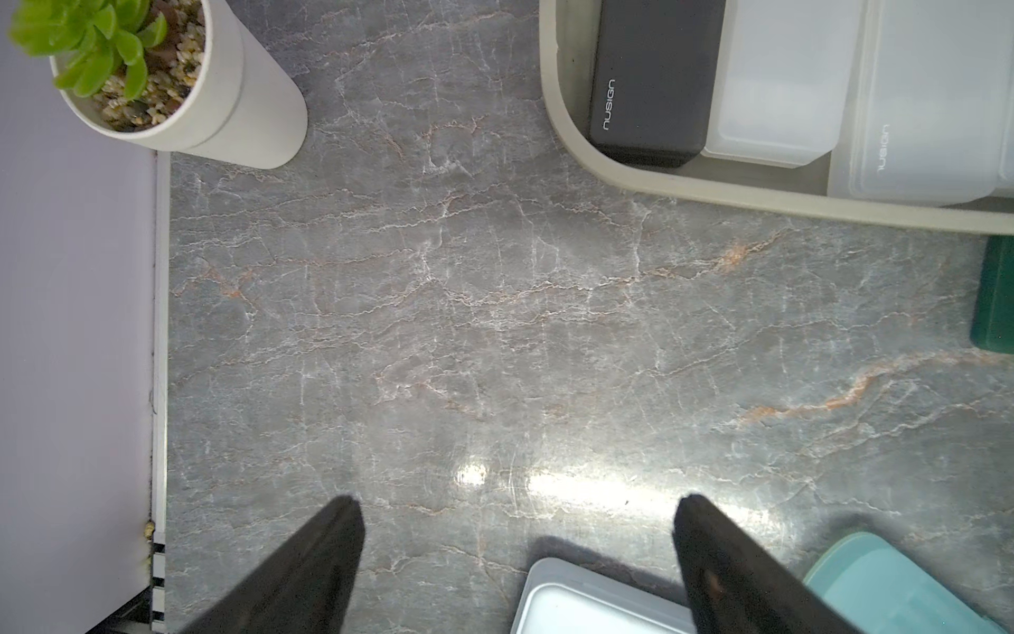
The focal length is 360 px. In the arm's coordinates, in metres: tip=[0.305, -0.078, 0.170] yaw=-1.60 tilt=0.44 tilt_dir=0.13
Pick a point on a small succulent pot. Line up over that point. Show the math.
Small succulent pot: pixel (237, 122)
Spot straight below the gripper: (527, 380)
Error right in the image ≈ -0.164 m
Error up in the image ≈ 0.150 m
Image right, in the arm's axes = (cos(yaw), sin(yaw)) = (cos(-1.60), sin(-1.60)) = (-0.029, -1.000)
Image up, in the arm's axes = (-sin(yaw), cos(yaw)) = (1.000, -0.029)
Move = error right × image right + error up × image up = -0.164 × (-0.029, -1.000) + 0.150 × (1.000, -0.029) = (0.155, 0.160) m
Target = tip + move = (0.305, -0.078) + (0.155, 0.160) = (0.460, 0.082) m
Length of the move = √(0.155² + 0.160²) = 0.223 m
Lined up already (within 0.02 m)? 0.223 ≥ 0.02, so no
